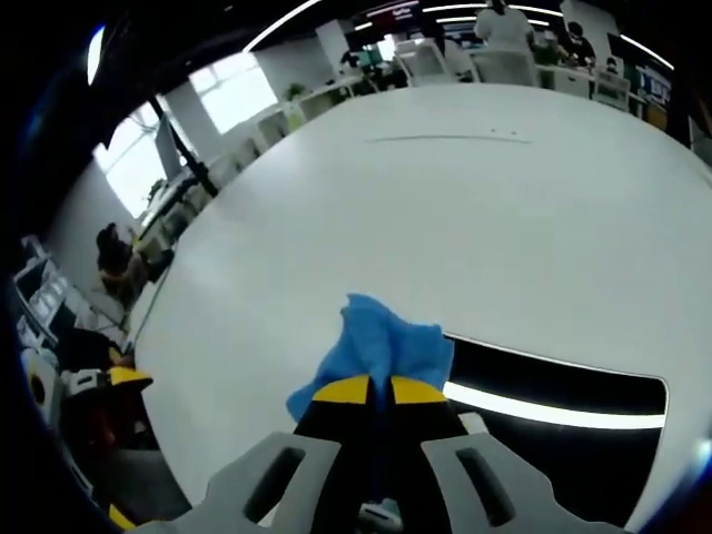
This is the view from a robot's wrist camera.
**Question:** Which of the two, the surface at [399, 386] or the cloth at [383, 345], is further from the camera?
**Answer:** The cloth at [383, 345] is more distant.

**Question:** Which of the two, the surface at [367, 402] or the surface at [206, 443], is further from the camera?
**Answer:** The surface at [206, 443] is more distant.

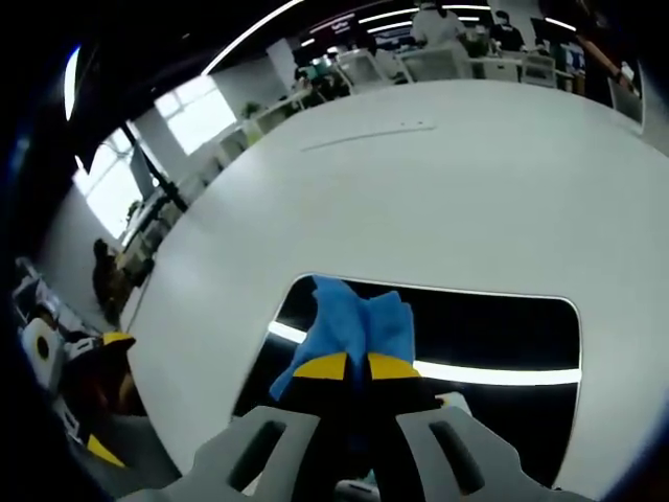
**Question:** Which of the two, the blue cleaning cloth at [354, 320] or the surface at [333, 201], is further from the camera?
**Answer:** The surface at [333, 201] is more distant.

**Question:** Which of the two, the surface at [400, 183] or the surface at [501, 291], is further from the camera?
**Answer:** The surface at [400, 183] is more distant.

